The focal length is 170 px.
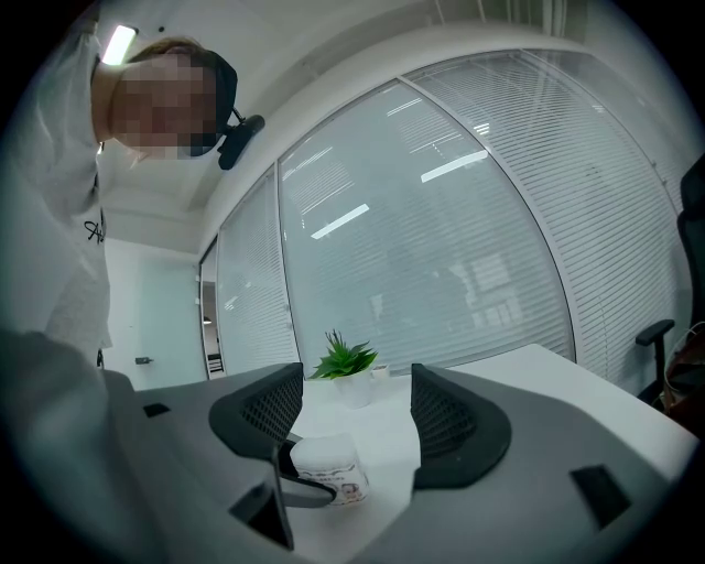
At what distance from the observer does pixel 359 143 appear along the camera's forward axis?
2.276 ft

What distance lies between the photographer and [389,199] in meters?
0.601

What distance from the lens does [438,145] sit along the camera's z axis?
51.0cm

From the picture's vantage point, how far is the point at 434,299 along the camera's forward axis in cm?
50.4

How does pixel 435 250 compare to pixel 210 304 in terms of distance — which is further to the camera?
pixel 210 304

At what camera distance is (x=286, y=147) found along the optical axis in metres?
0.976

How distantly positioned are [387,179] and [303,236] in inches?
18.75

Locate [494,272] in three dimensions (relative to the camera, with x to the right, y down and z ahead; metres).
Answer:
(0.418, -0.036, 0.420)

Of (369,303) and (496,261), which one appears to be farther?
(369,303)

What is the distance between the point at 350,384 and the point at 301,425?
16.2cm

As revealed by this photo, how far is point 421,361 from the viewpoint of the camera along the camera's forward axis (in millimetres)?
502

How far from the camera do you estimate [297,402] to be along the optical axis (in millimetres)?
83

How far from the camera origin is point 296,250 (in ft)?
2.673

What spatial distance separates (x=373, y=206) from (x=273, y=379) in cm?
67.5

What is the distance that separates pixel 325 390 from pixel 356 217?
27.02 inches

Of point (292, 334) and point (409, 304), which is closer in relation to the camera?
point (409, 304)

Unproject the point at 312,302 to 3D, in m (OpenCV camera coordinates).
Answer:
(-0.197, 0.081, 0.735)
